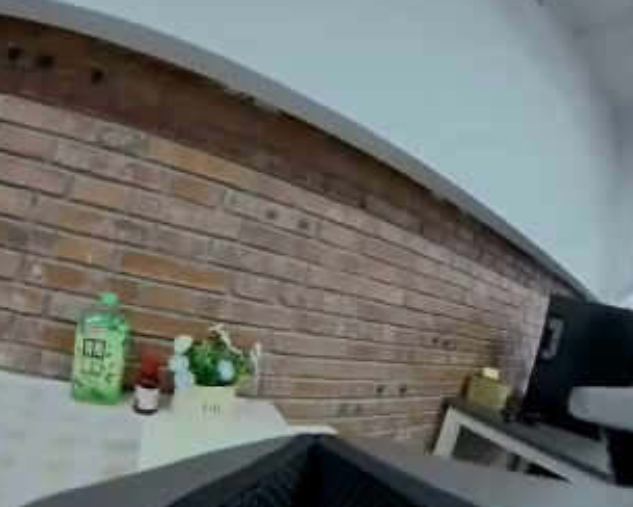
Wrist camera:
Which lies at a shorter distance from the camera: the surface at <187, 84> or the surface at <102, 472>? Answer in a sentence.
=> Of the surface at <187, 84> and the surface at <102, 472>, the camera is closer to the surface at <102, 472>.
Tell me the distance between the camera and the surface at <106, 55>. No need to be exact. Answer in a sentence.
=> Seen from the camera, the surface at <106, 55> lies at a depth of 531 mm.
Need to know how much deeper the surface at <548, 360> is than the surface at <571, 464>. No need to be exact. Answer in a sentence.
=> The distance from the camera to the surface at <548, 360> exceeds that to the surface at <571, 464> by 353 mm.
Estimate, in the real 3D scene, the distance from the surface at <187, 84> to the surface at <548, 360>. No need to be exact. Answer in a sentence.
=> The estimated distance from the surface at <548, 360> to the surface at <187, 84> is 1452 mm.
